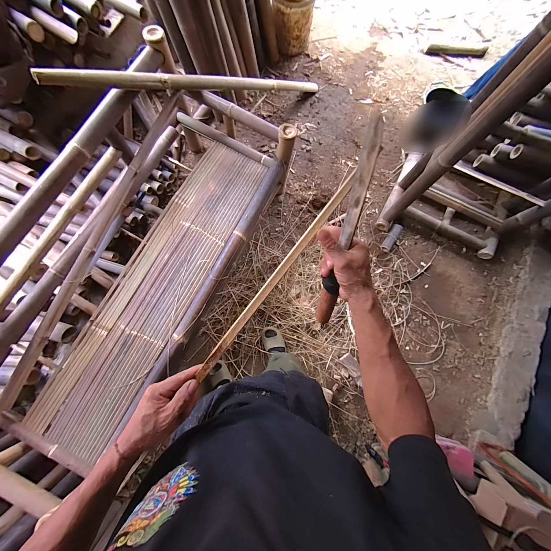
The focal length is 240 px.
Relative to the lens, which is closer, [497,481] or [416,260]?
[497,481]

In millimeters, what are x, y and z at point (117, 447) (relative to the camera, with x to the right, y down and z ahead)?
(-215, 234, 325)

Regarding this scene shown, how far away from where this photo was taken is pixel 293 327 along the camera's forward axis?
4.443 ft

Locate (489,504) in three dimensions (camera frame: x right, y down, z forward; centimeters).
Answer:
(65.9, 70.4, 73.5)

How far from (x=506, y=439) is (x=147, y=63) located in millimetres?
2441

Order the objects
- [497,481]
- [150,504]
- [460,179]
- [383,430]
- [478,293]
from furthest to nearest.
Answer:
[460,179]
[478,293]
[497,481]
[383,430]
[150,504]

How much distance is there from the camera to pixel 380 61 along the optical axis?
1703mm

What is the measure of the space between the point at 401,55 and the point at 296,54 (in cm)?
75.8

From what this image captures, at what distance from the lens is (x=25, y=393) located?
1.183 metres

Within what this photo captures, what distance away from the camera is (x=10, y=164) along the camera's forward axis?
3.859 feet

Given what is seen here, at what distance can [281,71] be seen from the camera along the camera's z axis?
66.00 inches

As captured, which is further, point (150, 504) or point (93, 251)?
point (93, 251)

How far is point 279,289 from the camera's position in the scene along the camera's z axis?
1367mm

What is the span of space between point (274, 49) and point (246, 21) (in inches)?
12.63

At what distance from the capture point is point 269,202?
1363 mm

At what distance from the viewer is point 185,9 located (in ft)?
3.577

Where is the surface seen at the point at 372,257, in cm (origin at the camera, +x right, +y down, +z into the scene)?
(60.0, -11.1, 147.8)

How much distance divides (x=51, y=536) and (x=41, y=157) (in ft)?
4.943

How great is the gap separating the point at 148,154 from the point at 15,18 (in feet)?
2.059

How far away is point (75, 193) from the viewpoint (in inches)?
38.80

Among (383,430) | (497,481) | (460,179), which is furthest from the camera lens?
(460,179)

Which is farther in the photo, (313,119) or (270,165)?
(313,119)

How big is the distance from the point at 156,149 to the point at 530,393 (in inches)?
91.61
